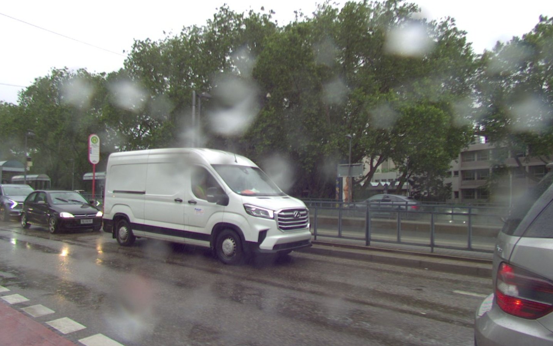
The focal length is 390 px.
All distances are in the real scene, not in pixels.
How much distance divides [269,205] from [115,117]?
134 feet

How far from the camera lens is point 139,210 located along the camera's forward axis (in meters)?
9.17

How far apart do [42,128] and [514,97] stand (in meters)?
60.7

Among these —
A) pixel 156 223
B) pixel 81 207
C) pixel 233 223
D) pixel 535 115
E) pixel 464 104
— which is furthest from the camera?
pixel 535 115

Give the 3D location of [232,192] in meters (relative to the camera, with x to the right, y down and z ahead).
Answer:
(-0.87, 0.37, 7.56)

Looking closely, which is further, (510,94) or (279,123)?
(510,94)

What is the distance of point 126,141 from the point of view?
52.6 m

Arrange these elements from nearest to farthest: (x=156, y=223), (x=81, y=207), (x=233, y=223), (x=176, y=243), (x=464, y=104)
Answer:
1. (x=233, y=223)
2. (x=176, y=243)
3. (x=156, y=223)
4. (x=81, y=207)
5. (x=464, y=104)

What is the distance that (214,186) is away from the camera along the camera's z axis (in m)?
8.86

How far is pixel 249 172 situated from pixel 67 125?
52954 mm

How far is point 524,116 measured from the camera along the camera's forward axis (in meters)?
44.2

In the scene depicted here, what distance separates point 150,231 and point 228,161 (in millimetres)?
2530

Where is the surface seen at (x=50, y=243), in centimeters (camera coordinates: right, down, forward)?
(-602, 182, 982)

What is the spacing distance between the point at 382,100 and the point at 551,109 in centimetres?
2154

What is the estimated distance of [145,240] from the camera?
875cm

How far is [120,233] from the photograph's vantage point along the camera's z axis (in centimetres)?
966

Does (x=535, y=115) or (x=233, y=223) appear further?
(x=535, y=115)

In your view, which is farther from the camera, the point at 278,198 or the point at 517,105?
the point at 517,105

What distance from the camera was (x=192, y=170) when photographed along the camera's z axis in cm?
839

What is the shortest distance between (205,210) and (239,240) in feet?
3.55

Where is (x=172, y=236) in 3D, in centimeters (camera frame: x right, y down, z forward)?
(-232, 138, 844)

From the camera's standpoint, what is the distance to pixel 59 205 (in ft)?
38.7

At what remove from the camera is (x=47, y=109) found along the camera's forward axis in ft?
179
